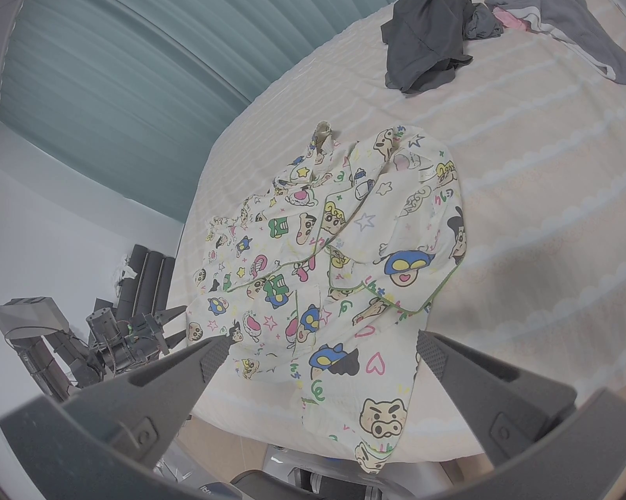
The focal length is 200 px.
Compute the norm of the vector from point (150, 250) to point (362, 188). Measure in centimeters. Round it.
238 centimeters.
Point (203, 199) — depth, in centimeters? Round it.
81 centimeters.
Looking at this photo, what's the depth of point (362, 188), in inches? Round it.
10 inches.
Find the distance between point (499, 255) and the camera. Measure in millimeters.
151 millimeters.
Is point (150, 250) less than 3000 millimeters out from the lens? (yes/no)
Yes.
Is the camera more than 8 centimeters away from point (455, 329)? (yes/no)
Yes.
